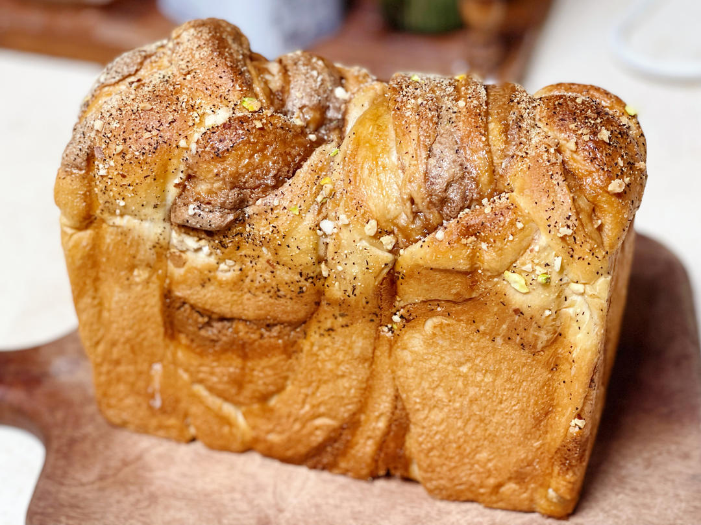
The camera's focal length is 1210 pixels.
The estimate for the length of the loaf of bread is 20 centimetres.
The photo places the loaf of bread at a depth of 40 centimetres.
